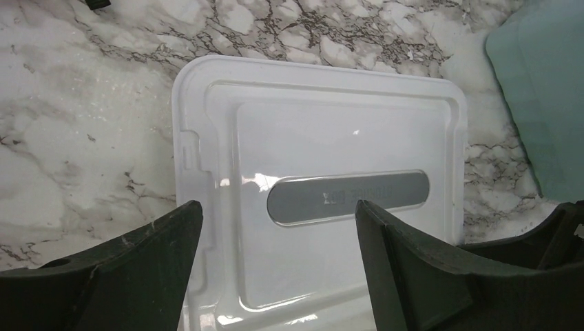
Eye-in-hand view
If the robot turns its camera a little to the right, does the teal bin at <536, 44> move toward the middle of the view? Yes.
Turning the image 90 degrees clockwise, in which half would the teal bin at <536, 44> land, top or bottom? Bottom.
